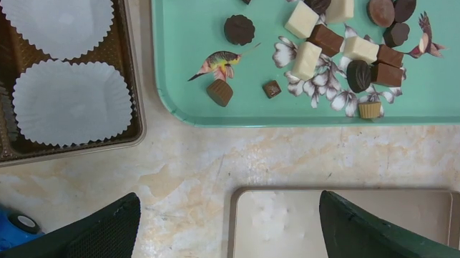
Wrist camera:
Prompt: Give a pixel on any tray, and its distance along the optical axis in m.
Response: (436,95), 0.395 m

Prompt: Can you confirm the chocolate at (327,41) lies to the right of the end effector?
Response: yes

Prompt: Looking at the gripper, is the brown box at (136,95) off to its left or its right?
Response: My answer: left.

